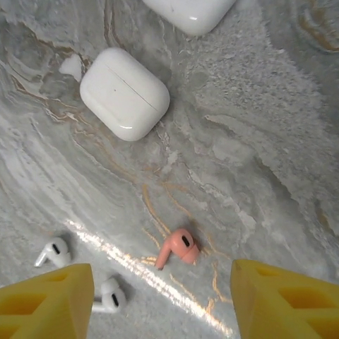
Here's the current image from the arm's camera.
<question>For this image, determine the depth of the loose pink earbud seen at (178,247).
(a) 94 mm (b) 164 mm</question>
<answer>b</answer>
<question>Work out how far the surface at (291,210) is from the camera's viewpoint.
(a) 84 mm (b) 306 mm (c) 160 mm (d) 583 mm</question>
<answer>c</answer>
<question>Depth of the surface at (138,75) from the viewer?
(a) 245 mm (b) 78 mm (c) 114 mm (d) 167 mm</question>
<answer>d</answer>
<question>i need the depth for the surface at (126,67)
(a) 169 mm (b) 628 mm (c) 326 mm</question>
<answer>a</answer>
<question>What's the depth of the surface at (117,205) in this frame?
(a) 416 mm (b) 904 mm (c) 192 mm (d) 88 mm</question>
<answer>c</answer>
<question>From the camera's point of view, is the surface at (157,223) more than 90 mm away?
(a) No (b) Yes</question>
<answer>b</answer>
